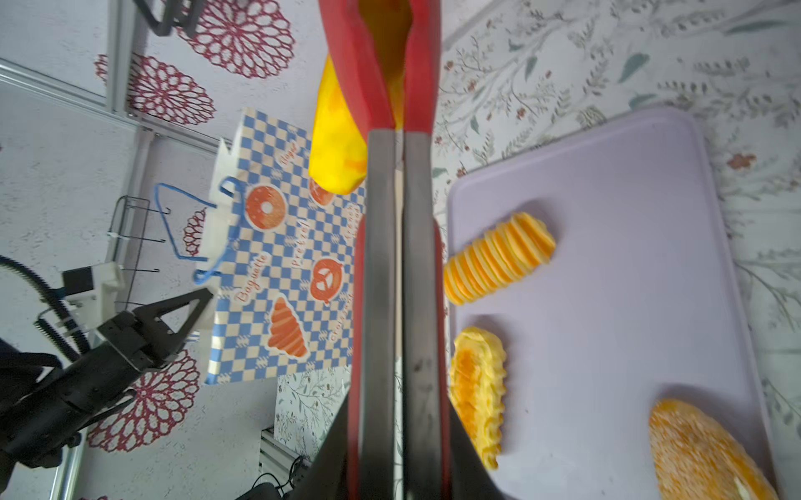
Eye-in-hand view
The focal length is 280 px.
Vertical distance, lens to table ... 35.3 cm
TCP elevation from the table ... 28.1 cm
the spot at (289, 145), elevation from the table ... 23.0 cm
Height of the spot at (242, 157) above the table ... 27.6 cm
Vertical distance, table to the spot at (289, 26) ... 19.9 cm
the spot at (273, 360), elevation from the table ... 21.3 cm
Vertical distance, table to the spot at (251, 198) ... 26.1 cm
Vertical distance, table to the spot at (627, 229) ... 0.0 cm
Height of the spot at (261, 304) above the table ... 23.7 cm
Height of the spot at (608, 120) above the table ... 0.0 cm
